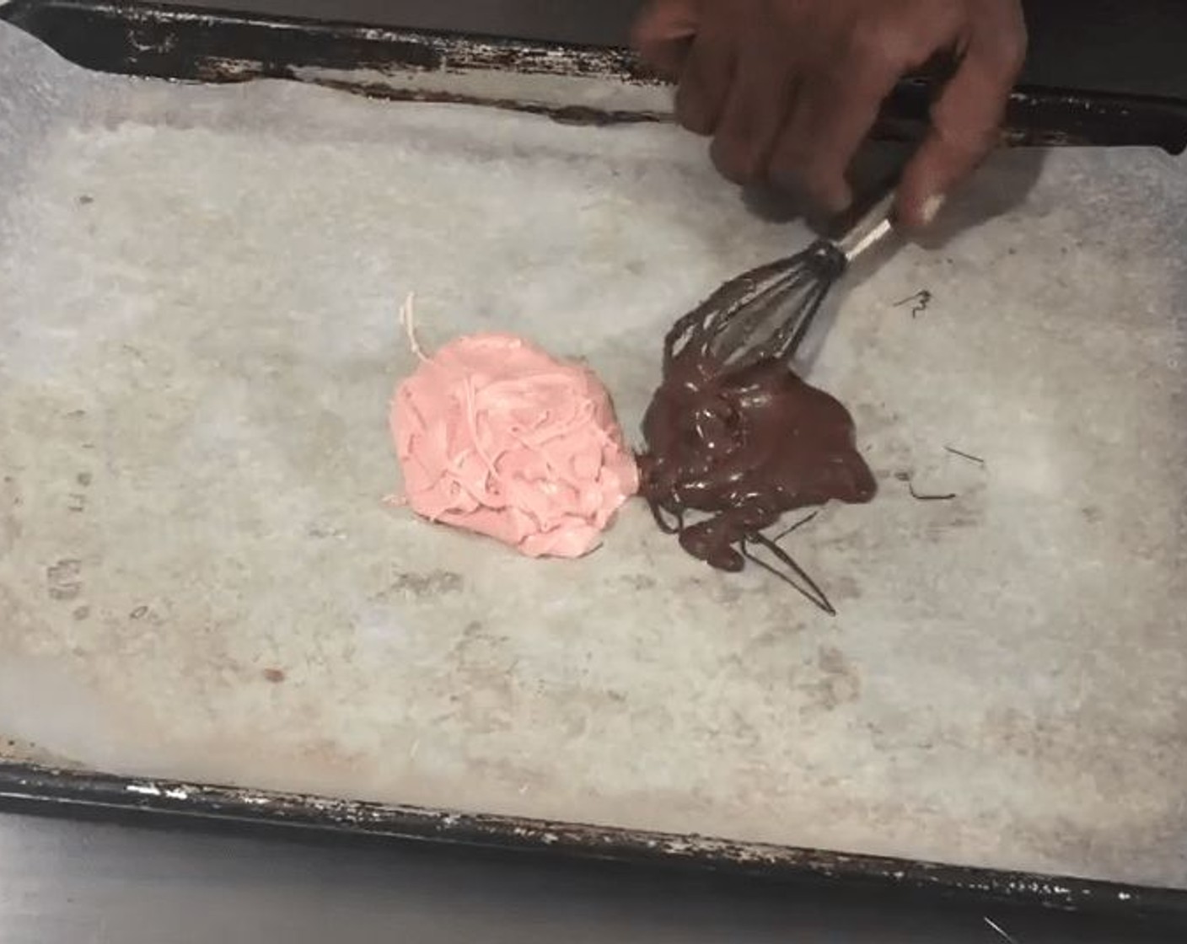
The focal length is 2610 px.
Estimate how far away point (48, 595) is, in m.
0.93
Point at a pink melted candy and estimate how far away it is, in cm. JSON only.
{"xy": [512, 447], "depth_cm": 96.3}
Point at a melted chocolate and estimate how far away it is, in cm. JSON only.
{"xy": [743, 453], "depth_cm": 96.0}
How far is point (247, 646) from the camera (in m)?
0.92
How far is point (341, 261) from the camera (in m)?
1.02
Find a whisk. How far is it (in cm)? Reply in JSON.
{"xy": [776, 299], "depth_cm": 97.5}
